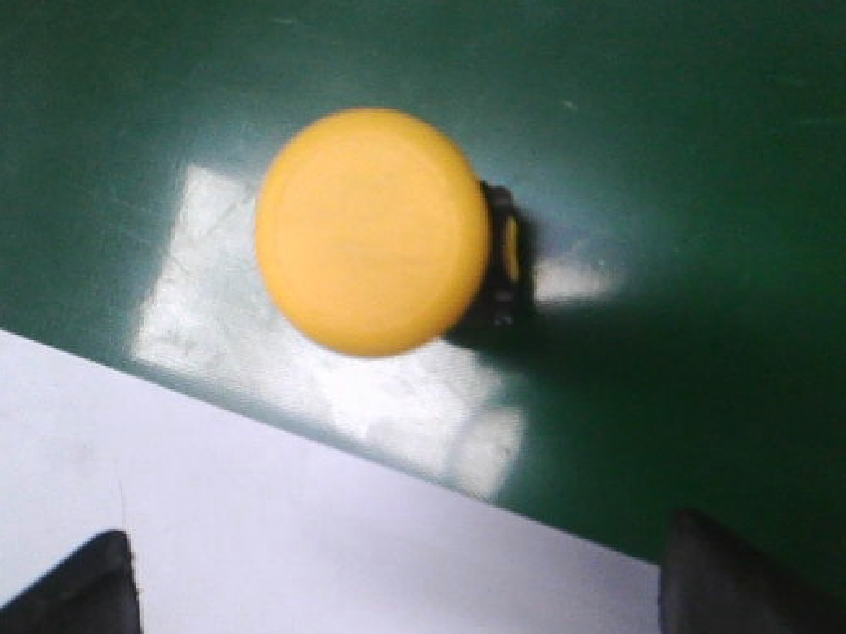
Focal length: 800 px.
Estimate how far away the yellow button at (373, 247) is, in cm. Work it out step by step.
Real span ≈ 3.3 cm
Edge pixels: (373, 110), (373, 355)
Span in pixels = 355 − 110 = 245 px
Depth = focal length × real span / span in pixels = 800 × 3.3 / 245 = 10.8 cm
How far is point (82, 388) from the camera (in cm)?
29.6
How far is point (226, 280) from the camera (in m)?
0.21
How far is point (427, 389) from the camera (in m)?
0.20
